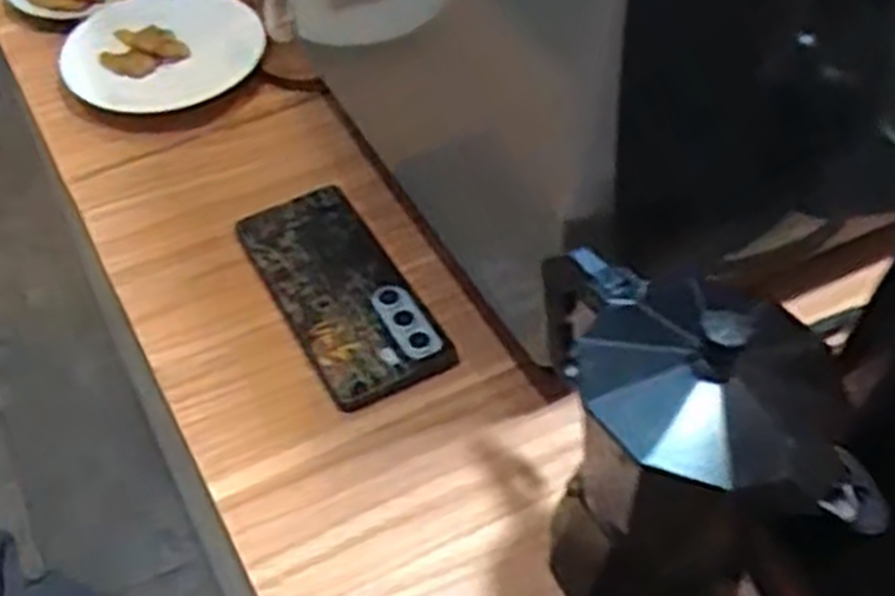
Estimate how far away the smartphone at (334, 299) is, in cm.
60.4
